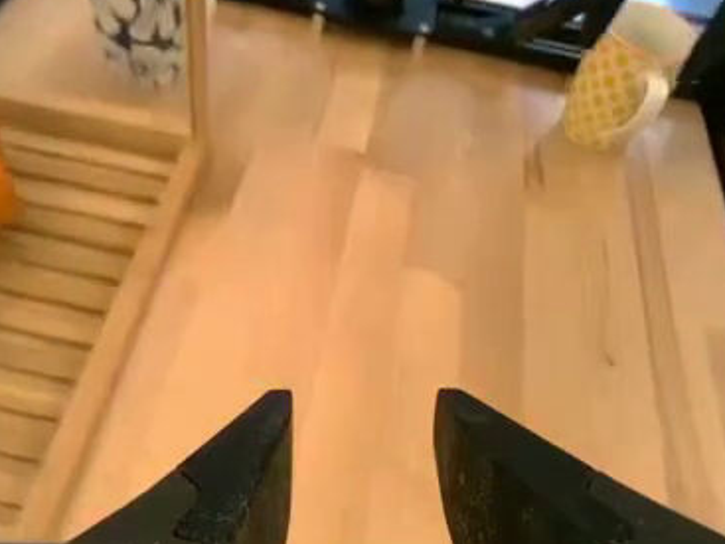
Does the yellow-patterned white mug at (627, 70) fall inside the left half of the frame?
no
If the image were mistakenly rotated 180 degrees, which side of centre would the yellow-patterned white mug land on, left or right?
left
